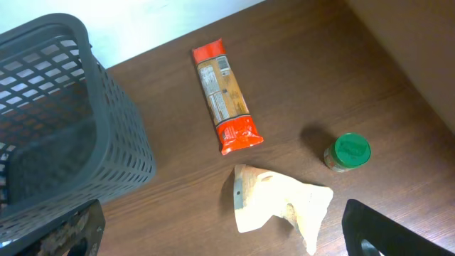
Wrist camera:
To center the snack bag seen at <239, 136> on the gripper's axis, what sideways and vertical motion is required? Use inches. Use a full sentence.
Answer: Aligning the claw with the snack bag seen at <239, 136> in the end effector's frame takes 1.1 inches right and 6.7 inches down.
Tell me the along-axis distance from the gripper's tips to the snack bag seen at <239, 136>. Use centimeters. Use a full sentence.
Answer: The approach depth from the fingertips to the snack bag seen at <239, 136> is about 40.8 centimeters.
